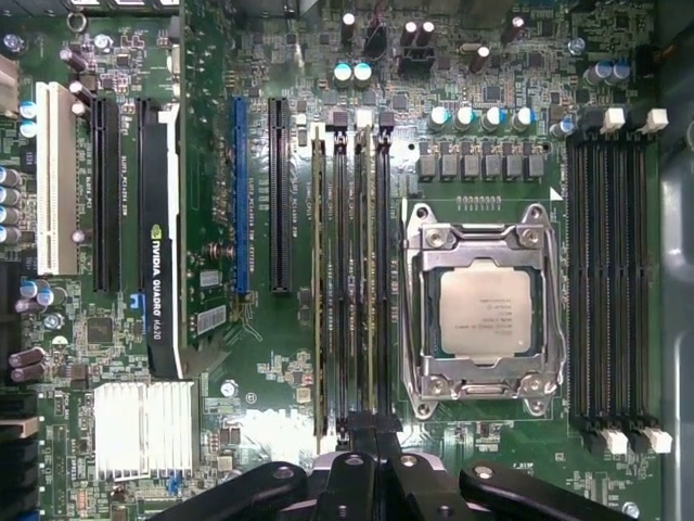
Q1. Let me know the depth of the slot bank located at (x=606, y=282). Answer in cm.
A1. 20.6

Q2. Any idea how far the motherboard located at (x=271, y=369) is from the slot bank located at (x=606, y=282), in cm?
A2. 16.7

Q3. Checking: how far is the processor socket located at (x=484, y=308) from my camera right now, in cm?
A3. 20.1

Q4. How far off is pixel (x=336, y=40) from whoever took this picture, in cm?
A4. 20.7

